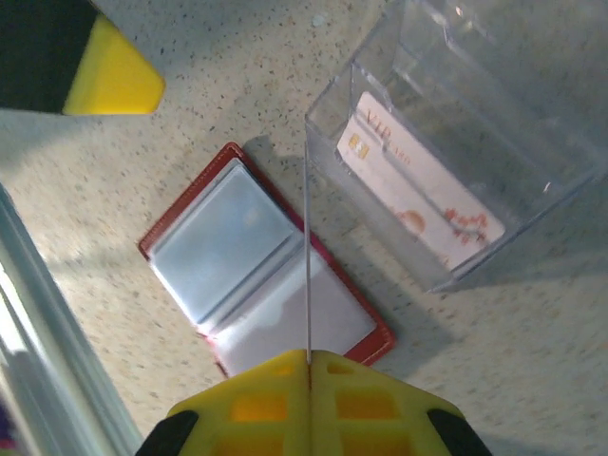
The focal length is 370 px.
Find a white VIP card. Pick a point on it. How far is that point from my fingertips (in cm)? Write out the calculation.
Where the fingertips would meet: at (310, 370), depth ≈ 9.3 cm
White VIP card: at (404, 175), depth ≈ 17.2 cm
Ahead = object depth - fingertip depth = 17.2 - 9.3 = 7.9 cm
Right of the fingertips ≈ 4.4 cm
Down from the fingertips ≈ -6.1 cm
Distance = sqrt(ahead^2 + right^2 + down^2) = sqrt(7.9^2 + 4.4^2 + (-6.1)^2) = 10.9 cm
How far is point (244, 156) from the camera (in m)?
0.233
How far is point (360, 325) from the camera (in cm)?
20.5
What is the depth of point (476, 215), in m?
0.154
